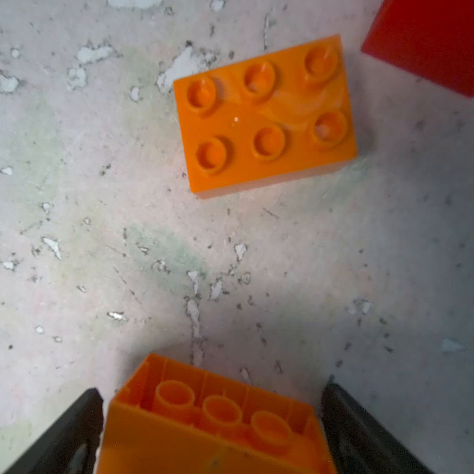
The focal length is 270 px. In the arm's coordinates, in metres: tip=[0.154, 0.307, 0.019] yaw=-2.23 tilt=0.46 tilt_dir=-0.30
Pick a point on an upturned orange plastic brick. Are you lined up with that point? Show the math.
Upturned orange plastic brick: pixel (213, 431)
Spot straight below the gripper: (207, 397)
Offset right in the picture ≈ 0.005 m
Offset up in the picture ≈ 0.001 m
Picture right, in the arm's axes = (cos(yaw), sin(yaw)) = (cos(-2.23), sin(-2.23)) = (-0.612, -0.790)
Picture up, in the arm's axes = (-sin(yaw), cos(yaw)) = (0.790, -0.612)
Move = offset right × picture right + offset up × picture up = 0.005 × (-0.612, -0.790) + 0.001 × (0.790, -0.612) = (-0.002, -0.005) m
Goal = tip + move = (0.154, 0.307) + (-0.002, -0.005) = (0.152, 0.302) m
Distance to move = √((-0.002)² + (-0.005)²) = 0.005 m
Lined up (within 0.02 m)? 0.005 < 0.02, so yes
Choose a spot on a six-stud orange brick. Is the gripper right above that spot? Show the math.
Six-stud orange brick: pixel (267, 119)
Spot straight below the gripper: (207, 397)
Offset right in the picture ≈ 0.019 m
Offset up in the picture ≈ 0.085 m
Picture right, in the arm's axes = (cos(yaw), sin(yaw)) = (cos(-2.23), sin(-2.23)) = (-0.612, -0.790)
Picture up, in the arm's axes = (-sin(yaw), cos(yaw)) = (0.790, -0.612)
Move = offset right × picture right + offset up × picture up = 0.019 × (-0.612, -0.790) + 0.085 × (0.790, -0.612) = (0.056, -0.067) m
Goal = tip + move = (0.154, 0.307) + (0.056, -0.067) = (0.210, 0.240) m
Distance to move = √(0.056² + (-0.067)²) = 0.087 m
Lined up (within 0.02 m)? 0.087 ≥ 0.02, so no
